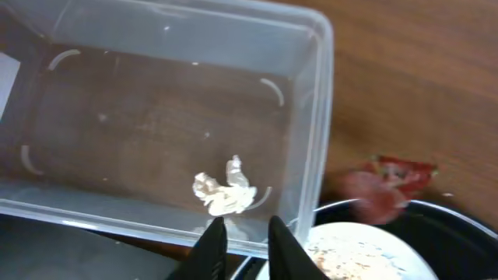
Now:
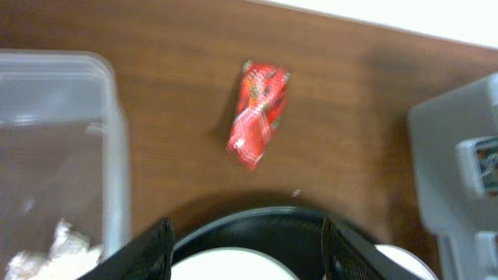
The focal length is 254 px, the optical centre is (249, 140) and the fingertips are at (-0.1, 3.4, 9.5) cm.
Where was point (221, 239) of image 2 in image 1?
[355, 215]
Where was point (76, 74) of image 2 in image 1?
[296, 25]
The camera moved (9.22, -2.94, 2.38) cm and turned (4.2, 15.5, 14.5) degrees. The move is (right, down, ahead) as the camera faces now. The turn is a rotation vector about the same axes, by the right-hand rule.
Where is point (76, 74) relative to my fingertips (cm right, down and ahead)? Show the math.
Same point in image 1: (296, 25)
Lens distortion: small
Corrected for the turn = (296, 25) rotated by (-4.2, -15.5, -14.5) degrees = (200, 47)
Parallax in x = 200 - 76 = 124 px
Pixels from centre = 200 - 249 = -49 px
Depth = (focal length × move right - pixels from centre × move ahead) / parallax = (254 × 9.22 - (-49) × 2.38) / 124 = (2341.88 - (-116.62)) / 124 = 2458.5 / 124 = 19.8 cm
Right of the camera ≈ -13.7 cm
Down from the camera ≈ -5.3 cm
From the fingertips = (right, down, depth) - fingertips = (-13.7, -5.3, 19.8) - (-0.1, 3.4, 9.5) = (-13.6, -8.7, 10.3) cm
Is that point where the fingertips would close? no
